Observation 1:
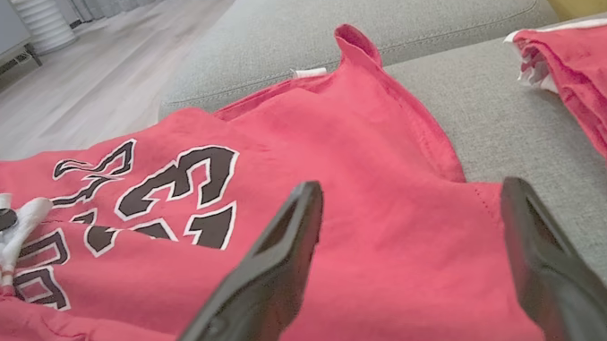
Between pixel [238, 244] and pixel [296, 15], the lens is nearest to pixel [238, 244].
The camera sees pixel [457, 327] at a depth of 5.6 inches.
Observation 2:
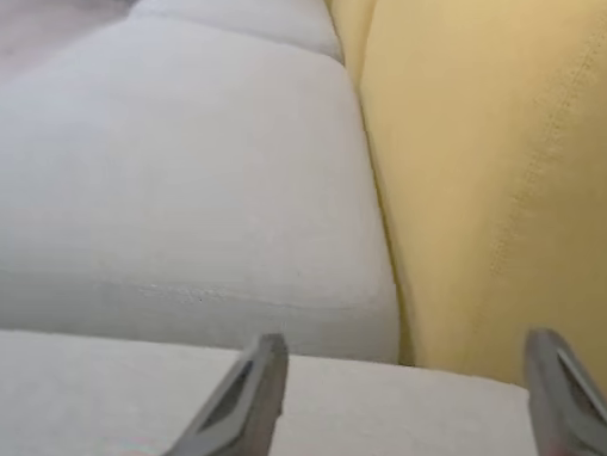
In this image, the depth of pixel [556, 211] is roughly 18.6 inches.
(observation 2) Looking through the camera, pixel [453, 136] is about 24.9 inches away.
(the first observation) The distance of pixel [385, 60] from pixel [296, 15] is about 7.1 inches.
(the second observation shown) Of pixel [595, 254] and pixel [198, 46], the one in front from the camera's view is pixel [595, 254].
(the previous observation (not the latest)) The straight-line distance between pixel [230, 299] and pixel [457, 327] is 3.7 inches.
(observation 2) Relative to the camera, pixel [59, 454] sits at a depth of 12.4 inches.
